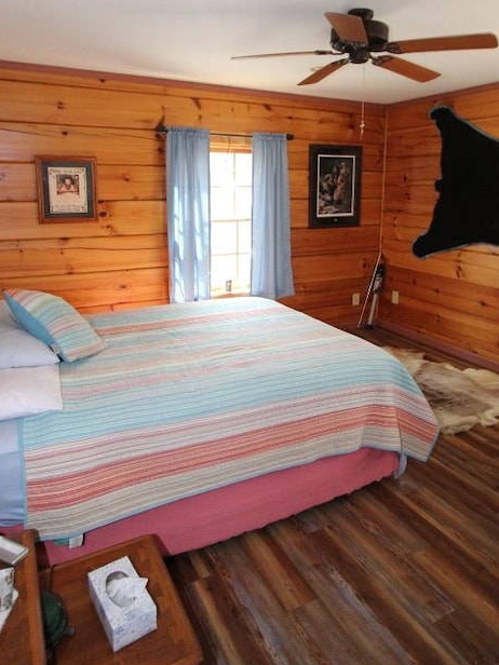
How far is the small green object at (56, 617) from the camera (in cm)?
128.2
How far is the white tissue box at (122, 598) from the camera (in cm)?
127.5
